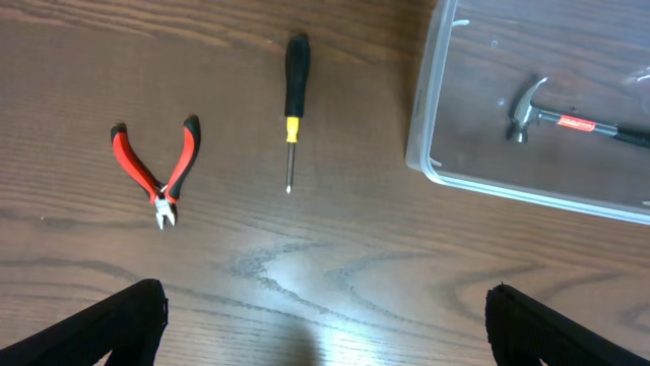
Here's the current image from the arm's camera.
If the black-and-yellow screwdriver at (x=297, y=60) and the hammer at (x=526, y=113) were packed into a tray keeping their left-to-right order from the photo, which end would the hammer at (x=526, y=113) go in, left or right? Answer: Right
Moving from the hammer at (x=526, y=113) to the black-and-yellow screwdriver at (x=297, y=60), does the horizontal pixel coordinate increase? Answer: No
